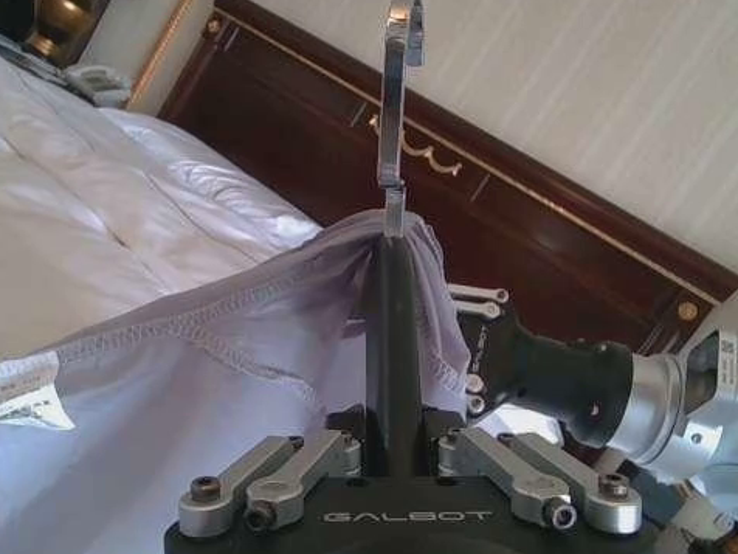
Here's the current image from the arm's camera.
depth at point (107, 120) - 160.1 cm.
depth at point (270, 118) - 215.3 cm.
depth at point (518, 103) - 188.5 cm.
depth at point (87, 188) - 103.3 cm.
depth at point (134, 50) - 247.9 cm.
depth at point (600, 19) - 181.6 cm.
